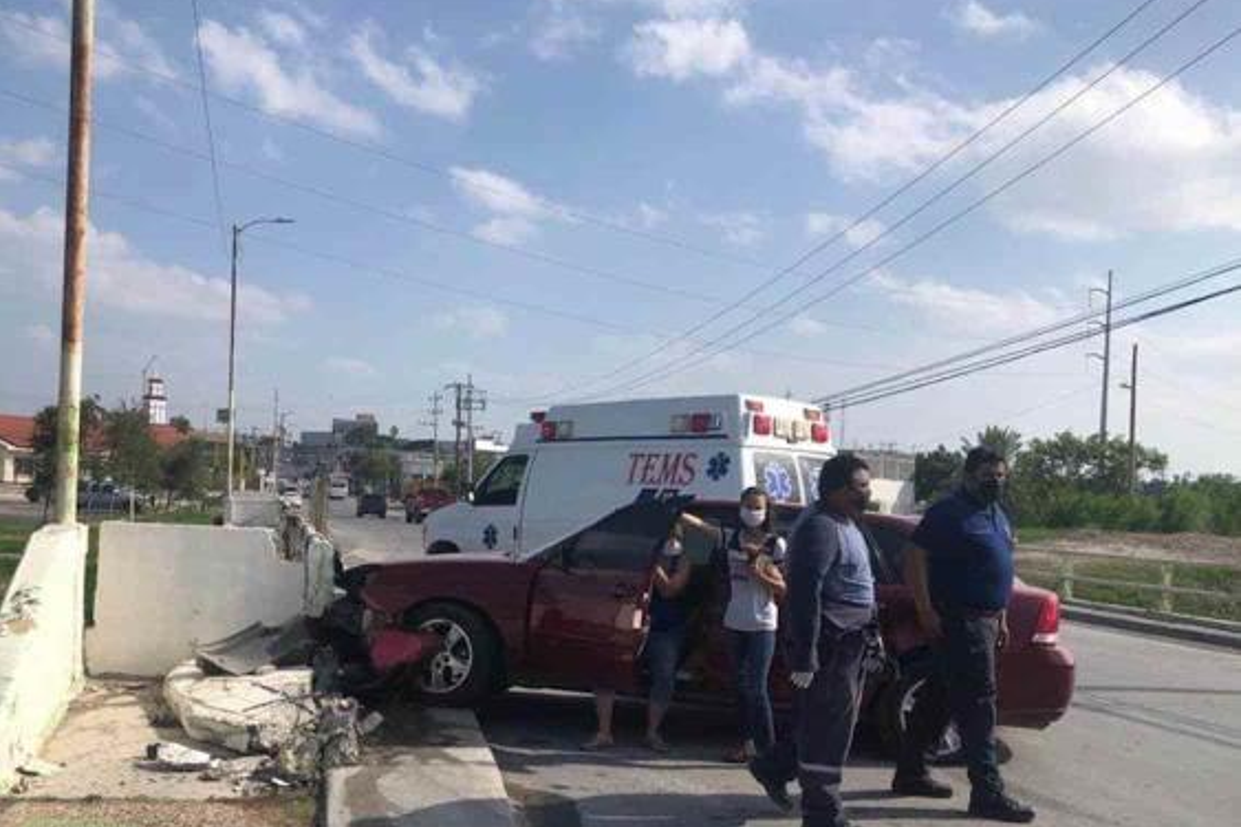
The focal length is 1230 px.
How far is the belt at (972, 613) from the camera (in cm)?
612.9
